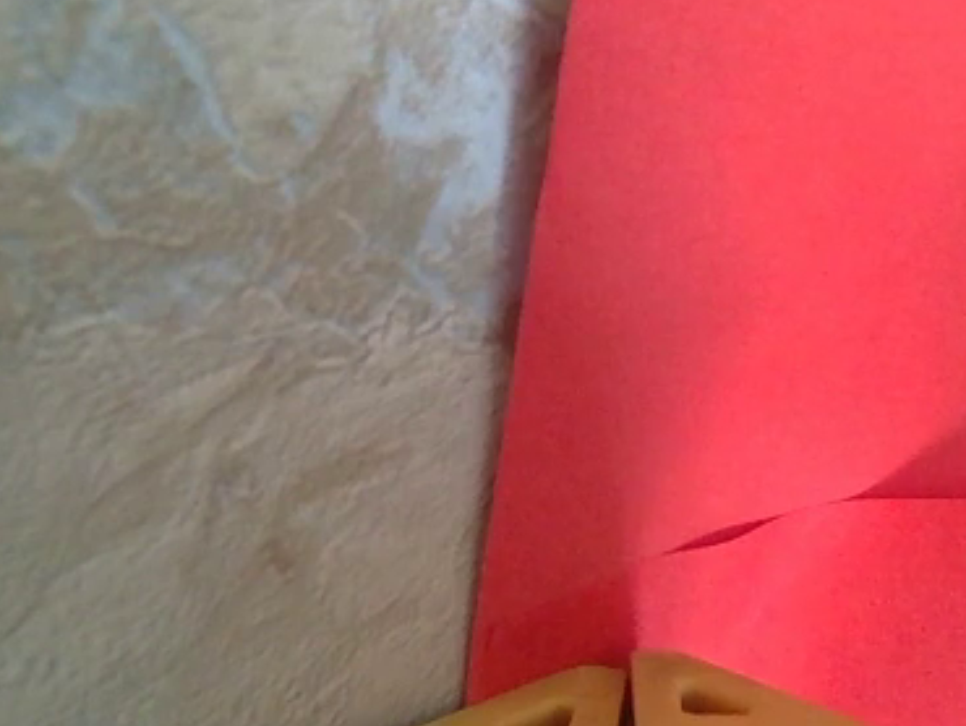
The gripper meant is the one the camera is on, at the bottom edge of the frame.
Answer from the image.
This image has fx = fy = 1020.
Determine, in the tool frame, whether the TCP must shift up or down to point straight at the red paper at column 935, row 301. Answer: up
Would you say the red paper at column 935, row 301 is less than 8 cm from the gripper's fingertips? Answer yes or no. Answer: yes
